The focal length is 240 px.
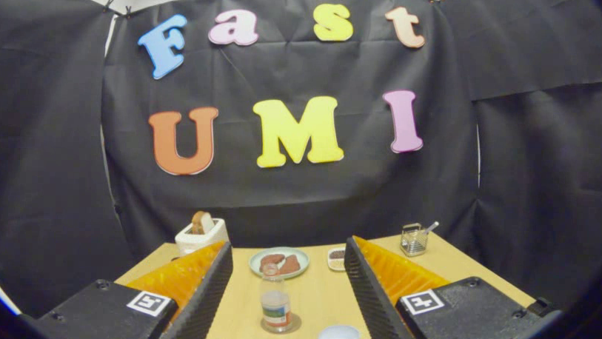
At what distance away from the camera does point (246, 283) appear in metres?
0.66

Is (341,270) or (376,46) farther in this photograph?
(376,46)

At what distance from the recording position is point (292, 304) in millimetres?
546

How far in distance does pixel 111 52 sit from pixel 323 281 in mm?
1478

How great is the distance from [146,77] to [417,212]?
1.46 m

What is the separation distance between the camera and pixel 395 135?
3.110 ft

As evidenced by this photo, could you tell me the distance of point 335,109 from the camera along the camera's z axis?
945mm

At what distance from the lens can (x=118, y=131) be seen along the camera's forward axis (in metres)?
0.83

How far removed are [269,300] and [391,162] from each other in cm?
78.9

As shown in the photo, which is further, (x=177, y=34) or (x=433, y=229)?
(x=433, y=229)

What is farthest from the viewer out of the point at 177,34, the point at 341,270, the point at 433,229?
the point at 433,229

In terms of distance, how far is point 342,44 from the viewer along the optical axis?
912 mm

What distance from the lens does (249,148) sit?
93.6 cm

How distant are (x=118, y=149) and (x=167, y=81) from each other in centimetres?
42.8

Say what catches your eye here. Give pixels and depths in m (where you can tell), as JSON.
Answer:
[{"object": "green plate", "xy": [298, 269], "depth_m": 0.725}, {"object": "small dish", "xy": [336, 259], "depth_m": 0.788}, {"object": "white toaster", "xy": [196, 241], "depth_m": 0.657}, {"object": "round brownish coaster", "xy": [294, 323]}, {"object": "wire holder", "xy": [414, 240]}]

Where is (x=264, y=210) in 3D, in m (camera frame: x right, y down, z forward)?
(-0.146, 0.194, 0.955)

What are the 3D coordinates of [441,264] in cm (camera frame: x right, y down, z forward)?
(46.8, 37.7, 62.8)

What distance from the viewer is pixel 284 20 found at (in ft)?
2.88
